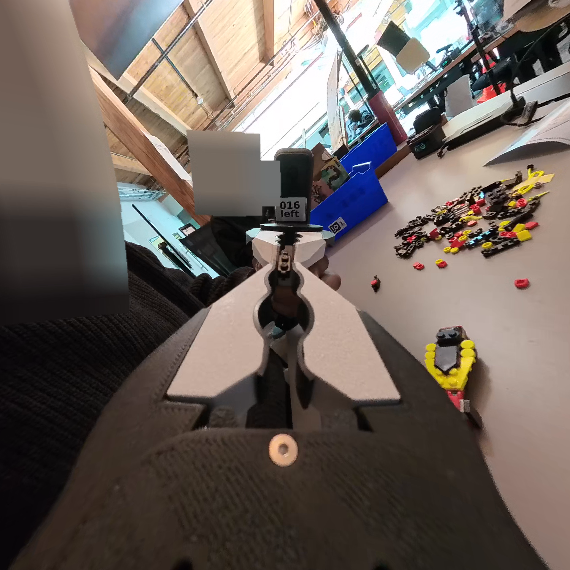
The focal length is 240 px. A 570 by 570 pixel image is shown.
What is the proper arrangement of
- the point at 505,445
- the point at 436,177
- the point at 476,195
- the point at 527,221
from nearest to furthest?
1. the point at 505,445
2. the point at 527,221
3. the point at 476,195
4. the point at 436,177

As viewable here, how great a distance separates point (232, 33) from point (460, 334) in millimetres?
5775

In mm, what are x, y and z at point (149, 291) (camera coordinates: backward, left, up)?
(-297, 168, -8)

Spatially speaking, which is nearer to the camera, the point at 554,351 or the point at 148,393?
the point at 148,393

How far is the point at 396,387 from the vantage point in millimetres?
67

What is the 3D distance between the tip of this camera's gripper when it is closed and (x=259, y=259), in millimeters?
37

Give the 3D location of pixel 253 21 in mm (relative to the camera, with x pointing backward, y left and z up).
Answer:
(-4133, 536, 4554)

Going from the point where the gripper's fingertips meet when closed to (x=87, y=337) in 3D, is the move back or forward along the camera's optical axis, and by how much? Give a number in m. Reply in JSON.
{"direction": "forward", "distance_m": 0.047}

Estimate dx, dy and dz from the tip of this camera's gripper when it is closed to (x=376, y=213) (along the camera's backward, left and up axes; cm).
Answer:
(-42.6, -22.1, 15.8)

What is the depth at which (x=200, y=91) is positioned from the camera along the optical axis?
4665 millimetres

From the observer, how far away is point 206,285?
419 millimetres

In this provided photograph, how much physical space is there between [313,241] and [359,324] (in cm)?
11.8

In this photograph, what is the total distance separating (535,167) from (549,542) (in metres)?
0.381

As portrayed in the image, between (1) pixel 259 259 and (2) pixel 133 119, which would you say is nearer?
(1) pixel 259 259

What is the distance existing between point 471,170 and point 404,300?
12.36 inches

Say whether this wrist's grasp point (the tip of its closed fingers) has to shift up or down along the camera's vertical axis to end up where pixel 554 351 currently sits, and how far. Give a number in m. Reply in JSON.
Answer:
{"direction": "down", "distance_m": 0.055}

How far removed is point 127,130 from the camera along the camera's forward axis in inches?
69.91

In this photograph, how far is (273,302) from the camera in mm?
271

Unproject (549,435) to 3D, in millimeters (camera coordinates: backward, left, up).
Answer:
(-123, -135, -77)

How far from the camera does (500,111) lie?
18.54 inches

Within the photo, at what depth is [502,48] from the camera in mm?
1565

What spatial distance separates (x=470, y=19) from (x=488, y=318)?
8.199 feet

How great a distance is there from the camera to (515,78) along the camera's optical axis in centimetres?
199.9

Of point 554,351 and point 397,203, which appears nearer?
point 554,351

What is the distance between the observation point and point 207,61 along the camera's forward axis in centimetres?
413.4

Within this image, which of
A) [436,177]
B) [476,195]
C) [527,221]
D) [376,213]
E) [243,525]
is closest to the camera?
[243,525]

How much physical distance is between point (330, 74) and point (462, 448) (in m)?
1.727
